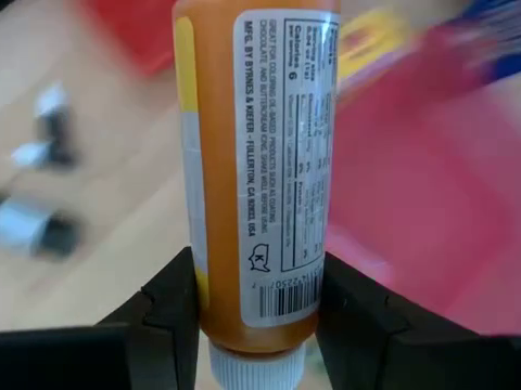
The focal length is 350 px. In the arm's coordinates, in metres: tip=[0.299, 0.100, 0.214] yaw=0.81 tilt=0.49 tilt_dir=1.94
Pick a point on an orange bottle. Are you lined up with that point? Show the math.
Orange bottle: pixel (258, 141)
Going straight down, the gripper lands at: (254, 259)
Gap right in the picture: about -0.013 m
Gap up in the picture: about 0.025 m
Picture right, in the arm's axes = (cos(yaw), sin(yaw)) = (cos(0.81), sin(0.81)) = (0.689, 0.724)
Picture up, in the arm's axes = (-sin(yaw), cos(yaw)) = (-0.724, 0.689)
Move = gap right * picture right + gap up * picture up = -0.013 * (0.689, 0.724) + 0.025 * (-0.724, 0.689) = (-0.027, 0.008) m
New position = tip + move = (0.299, 0.100) + (-0.027, 0.008) = (0.272, 0.108) m
Distance to move = sqrt((-0.027)^2 + 0.008^2) = 0.028 m
Lined up (within 0.02 m)? 0.028 >= 0.02, so no
